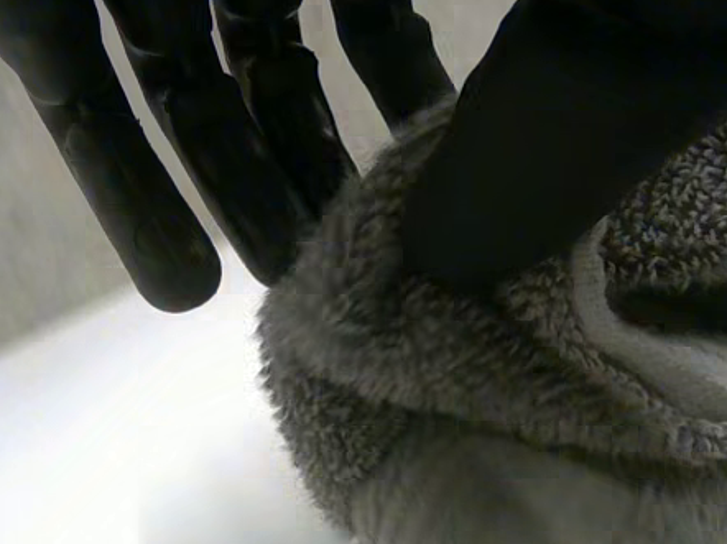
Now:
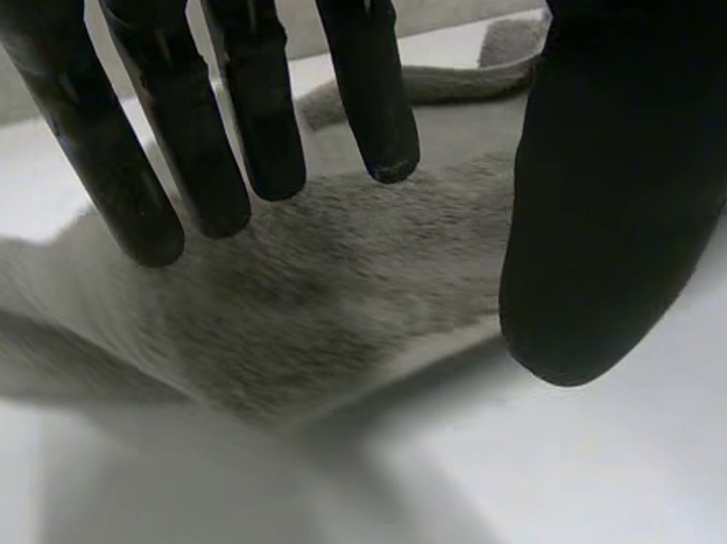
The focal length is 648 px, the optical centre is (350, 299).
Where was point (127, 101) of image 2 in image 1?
hidden
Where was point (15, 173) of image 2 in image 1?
[59, 387]
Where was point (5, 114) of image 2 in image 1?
[37, 318]
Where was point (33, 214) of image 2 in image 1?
[89, 436]
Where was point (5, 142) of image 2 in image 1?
[42, 350]
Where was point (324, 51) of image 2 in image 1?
hidden
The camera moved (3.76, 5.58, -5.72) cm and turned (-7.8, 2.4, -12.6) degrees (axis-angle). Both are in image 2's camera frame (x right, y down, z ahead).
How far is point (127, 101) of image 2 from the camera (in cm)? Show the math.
Match in image 1: hidden, so can't triangulate
Depth by eye ≈ 66.3 cm
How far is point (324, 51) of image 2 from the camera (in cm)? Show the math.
Match in image 1: hidden, so can't triangulate
Depth by eye ≈ 72.9 cm
